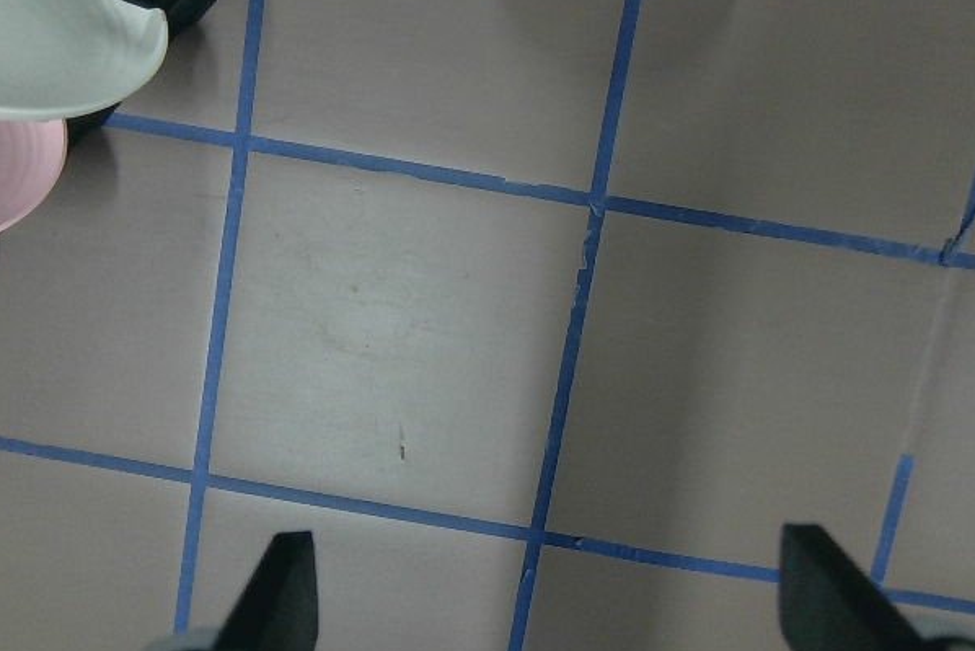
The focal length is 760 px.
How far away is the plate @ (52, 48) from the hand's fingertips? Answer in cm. about 41.7 centimeters
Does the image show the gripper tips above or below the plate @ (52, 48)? below
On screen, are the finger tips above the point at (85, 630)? yes
